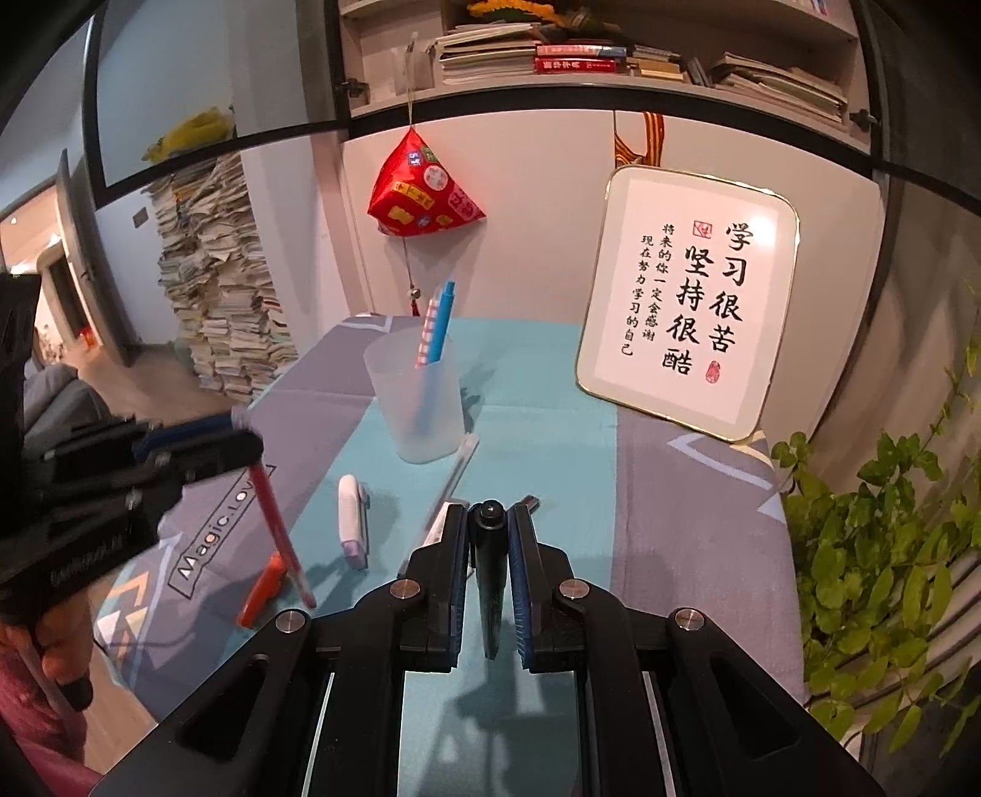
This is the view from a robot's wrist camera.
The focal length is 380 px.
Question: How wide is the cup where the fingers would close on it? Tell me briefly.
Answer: In reality, the cup is 0.067 m wide.

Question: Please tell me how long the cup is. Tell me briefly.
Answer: In the real world, the longest dimension of the cup is about 0.114 m.

